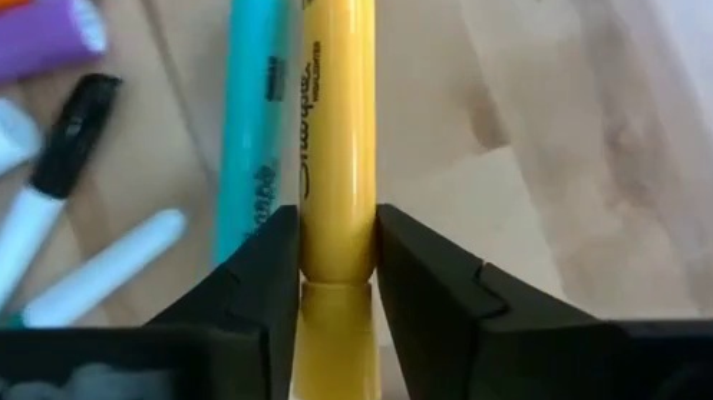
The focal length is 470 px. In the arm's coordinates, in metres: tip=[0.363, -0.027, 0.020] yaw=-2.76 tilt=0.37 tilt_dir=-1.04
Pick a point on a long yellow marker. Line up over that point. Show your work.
Long yellow marker: pixel (337, 382)
Going straight down, the gripper lands at: (346, 229)
Error right in the picture ≈ -0.002 m
Error up in the picture ≈ -0.027 m
Picture right, in the arm's axes = (cos(yaw), sin(yaw)) = (cos(-2.76), sin(-2.76)) = (-0.928, -0.372)
Picture up, in the arm's axes = (-sin(yaw), cos(yaw)) = (0.372, -0.928)
Move = error right * picture right + error up * picture up = -0.002 * (-0.928, -0.372) + (-0.027) * (0.372, -0.928) = (-0.008, 0.026) m
New position = tip + move = (0.363, -0.027) + (-0.008, 0.026) = (0.355, -0.001) m
Length of the move = sqrt((-0.008)^2 + 0.026^2) = 0.027 m
Lined up before moving (within 0.02 m)? 0.027 >= 0.02, so no
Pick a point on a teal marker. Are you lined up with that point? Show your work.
Teal marker: pixel (261, 3)
Going straight down, the gripper lands at: (346, 229)
Error right in the picture ≈ -0.021 m
Error up in the picture ≈ 0.057 m
Picture right, in the arm's axes = (cos(yaw), sin(yaw)) = (cos(-2.76), sin(-2.76)) = (-0.928, -0.372)
Picture up, in the arm's axes = (-sin(yaw), cos(yaw)) = (0.372, -0.928)
Move = error right * picture right + error up * picture up = -0.021 * (-0.928, -0.372) + 0.057 * (0.372, -0.928) = (0.041, -0.045) m
New position = tip + move = (0.363, -0.027) + (0.041, -0.045) = (0.404, -0.072) m
Length of the move = sqrt(0.041^2 + (-0.045)^2) = 0.061 m
Lined up (within 0.02 m)? 0.061 >= 0.02, so no
